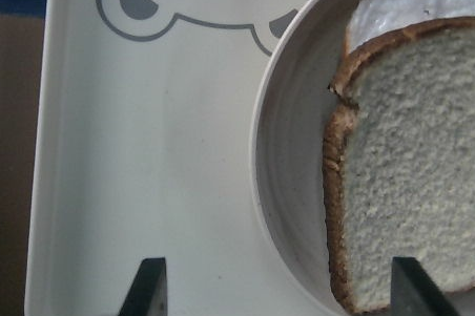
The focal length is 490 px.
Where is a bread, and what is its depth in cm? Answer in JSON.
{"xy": [439, 129], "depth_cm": 21.4}
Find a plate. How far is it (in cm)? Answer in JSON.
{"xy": [294, 103], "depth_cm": 22.1}
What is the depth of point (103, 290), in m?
0.216
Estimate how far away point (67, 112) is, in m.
0.205
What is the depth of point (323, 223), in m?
0.231
